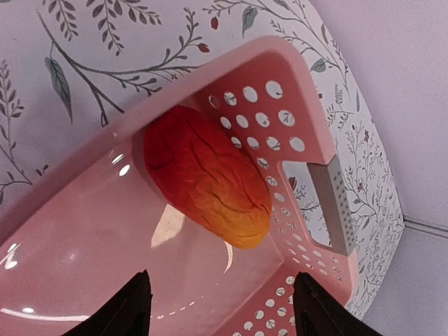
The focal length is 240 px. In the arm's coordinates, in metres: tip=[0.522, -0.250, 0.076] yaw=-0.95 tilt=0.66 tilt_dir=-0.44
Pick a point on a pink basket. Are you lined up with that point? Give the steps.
Pink basket: at (308, 120)
Going straight down, the gripper lands at: (162, 229)
Gap right in the image: about 0.039 m
Gap up in the image: about 0.069 m
Image right, in the arm's axes = (cos(yaw), sin(yaw)) = (cos(-0.95), sin(-0.95)) = (0.582, -0.813)
Image up, in the arm's axes = (-sin(yaw), cos(yaw)) = (0.813, 0.582)
Move = gap right * image right + gap up * image up = 0.039 * (0.582, -0.813) + 0.069 * (0.813, 0.582) = (0.079, 0.008) m
Target = tip + move = (0.522, -0.250) + (0.079, 0.008) = (0.601, -0.242) m
Distance to move = sqrt(0.079^2 + 0.008^2) = 0.079 m
Lined up (within 0.02 m)? 0.079 >= 0.02, so no
